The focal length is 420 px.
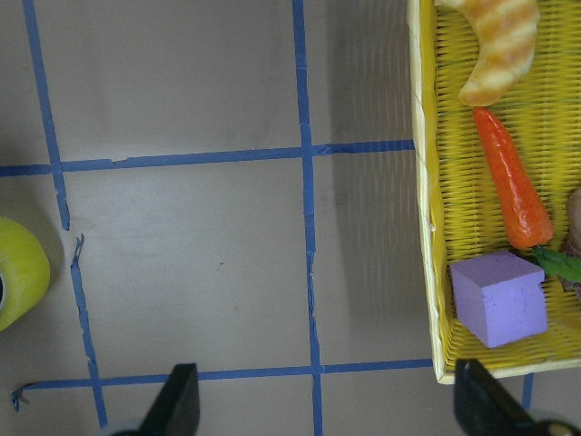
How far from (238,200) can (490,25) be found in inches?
10.72

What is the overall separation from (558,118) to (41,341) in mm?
578

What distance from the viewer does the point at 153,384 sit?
467 millimetres

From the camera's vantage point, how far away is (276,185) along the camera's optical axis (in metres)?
0.41

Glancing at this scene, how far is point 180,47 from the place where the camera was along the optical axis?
0.38m

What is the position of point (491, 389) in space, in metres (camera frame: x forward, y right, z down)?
(0.122, 0.057, 0.051)

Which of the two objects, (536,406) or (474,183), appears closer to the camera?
(474,183)

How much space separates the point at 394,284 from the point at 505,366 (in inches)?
4.88

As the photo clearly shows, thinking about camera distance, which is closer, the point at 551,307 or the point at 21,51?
the point at 21,51

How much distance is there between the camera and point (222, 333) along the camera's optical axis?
1.485 feet

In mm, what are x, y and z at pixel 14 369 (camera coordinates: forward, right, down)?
(462, -313, 171)

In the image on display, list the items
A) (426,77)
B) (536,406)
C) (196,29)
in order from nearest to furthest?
(426,77)
(196,29)
(536,406)

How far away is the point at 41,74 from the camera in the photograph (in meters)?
0.39

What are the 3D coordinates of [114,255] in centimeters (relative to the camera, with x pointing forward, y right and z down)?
(43.1, -18.6, 4.2)

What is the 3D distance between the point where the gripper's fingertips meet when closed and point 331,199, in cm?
27.1

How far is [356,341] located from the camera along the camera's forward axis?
17.96 inches

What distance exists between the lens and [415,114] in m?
0.34

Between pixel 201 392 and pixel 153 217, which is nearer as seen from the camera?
pixel 153 217

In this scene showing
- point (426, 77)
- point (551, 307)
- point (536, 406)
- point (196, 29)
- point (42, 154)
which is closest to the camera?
point (426, 77)

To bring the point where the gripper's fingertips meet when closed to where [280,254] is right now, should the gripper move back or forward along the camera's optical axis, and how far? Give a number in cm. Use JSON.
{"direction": "forward", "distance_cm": 27.2}

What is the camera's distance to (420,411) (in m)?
0.48

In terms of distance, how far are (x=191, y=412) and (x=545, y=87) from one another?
41.4 centimetres

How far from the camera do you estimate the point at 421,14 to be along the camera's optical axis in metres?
0.33

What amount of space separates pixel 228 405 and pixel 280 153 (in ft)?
0.95

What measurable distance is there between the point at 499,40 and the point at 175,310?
0.40 m

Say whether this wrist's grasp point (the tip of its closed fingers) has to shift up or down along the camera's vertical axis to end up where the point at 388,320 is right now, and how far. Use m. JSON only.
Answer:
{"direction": "down", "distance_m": 0.053}

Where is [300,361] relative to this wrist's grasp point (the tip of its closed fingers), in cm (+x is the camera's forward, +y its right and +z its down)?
(30.2, -0.5, 10.1)
